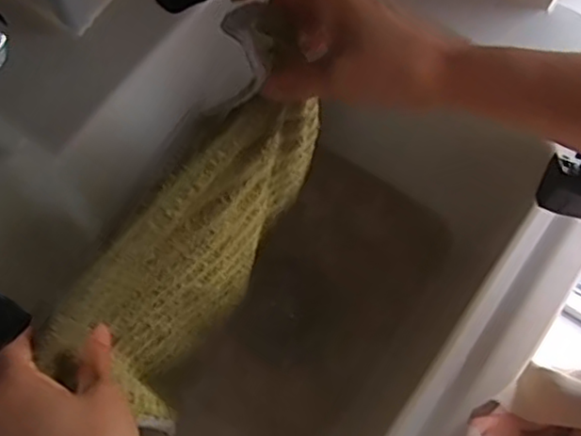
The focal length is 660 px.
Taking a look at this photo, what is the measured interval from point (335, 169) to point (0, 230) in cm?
32.7

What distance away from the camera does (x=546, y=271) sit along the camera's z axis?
0.411 metres

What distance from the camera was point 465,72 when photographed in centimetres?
34.7

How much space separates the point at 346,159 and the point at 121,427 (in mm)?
422

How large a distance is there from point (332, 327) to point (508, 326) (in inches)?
8.98

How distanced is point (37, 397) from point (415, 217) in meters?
0.440

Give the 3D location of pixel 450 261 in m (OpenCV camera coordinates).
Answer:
(0.155, 0.042, 0.640)

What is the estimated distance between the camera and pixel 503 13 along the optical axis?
1.762ft

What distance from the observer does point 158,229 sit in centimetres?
36.6

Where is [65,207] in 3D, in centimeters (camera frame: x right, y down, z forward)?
(-19.0, -0.9, 55.1)

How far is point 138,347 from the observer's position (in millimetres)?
449

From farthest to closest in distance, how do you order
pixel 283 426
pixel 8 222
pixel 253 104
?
pixel 283 426
pixel 8 222
pixel 253 104

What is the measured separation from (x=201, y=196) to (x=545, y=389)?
22.1 cm

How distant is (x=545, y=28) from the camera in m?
0.533

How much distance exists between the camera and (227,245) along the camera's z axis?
0.444 meters

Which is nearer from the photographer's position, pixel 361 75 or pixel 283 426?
pixel 361 75

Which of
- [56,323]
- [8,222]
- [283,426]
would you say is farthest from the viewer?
[283,426]

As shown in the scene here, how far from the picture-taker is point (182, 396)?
23.70 inches

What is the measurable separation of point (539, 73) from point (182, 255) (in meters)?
0.226

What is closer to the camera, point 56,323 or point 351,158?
point 56,323

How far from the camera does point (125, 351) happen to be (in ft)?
1.452

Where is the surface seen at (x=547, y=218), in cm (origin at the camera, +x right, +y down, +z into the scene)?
(15.5, 0.0, 40.2)

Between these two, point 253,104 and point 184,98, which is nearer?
point 253,104
